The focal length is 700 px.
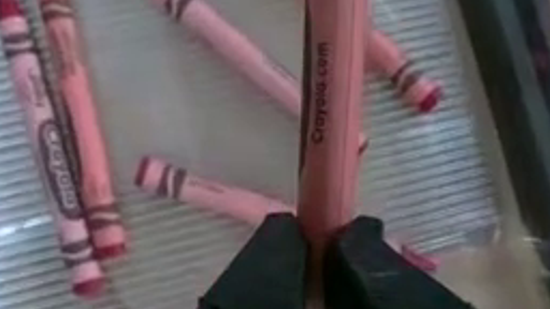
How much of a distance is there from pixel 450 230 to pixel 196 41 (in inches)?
3.86

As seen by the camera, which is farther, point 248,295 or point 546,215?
point 546,215

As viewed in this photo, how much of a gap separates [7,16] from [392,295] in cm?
16.1

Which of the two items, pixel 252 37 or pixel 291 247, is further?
pixel 252 37

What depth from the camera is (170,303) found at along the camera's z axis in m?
0.204

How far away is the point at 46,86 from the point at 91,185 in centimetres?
3.3

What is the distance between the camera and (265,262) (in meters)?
0.088

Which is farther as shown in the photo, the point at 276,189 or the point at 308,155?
the point at 276,189

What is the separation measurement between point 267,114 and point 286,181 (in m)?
0.021

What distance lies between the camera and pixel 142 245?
8.00 inches

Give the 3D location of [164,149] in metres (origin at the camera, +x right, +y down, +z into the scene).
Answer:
(-0.033, -0.002, 0.206)

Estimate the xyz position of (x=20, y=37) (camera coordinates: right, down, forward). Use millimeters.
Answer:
(-74, -34, 201)

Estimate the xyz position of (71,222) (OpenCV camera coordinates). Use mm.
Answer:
(-57, 19, 195)

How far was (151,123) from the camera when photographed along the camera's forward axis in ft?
0.677

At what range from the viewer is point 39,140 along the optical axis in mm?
197

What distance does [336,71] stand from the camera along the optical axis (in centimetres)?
9.6

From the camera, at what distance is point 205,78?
210mm

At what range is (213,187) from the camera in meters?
0.206

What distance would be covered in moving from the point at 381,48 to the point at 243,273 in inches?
5.66

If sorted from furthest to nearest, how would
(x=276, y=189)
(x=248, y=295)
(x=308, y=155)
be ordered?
(x=276, y=189), (x=308, y=155), (x=248, y=295)

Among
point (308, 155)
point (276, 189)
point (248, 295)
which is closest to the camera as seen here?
point (248, 295)

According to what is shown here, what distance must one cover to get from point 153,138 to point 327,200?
0.379ft

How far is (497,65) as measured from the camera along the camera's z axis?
0.220 meters
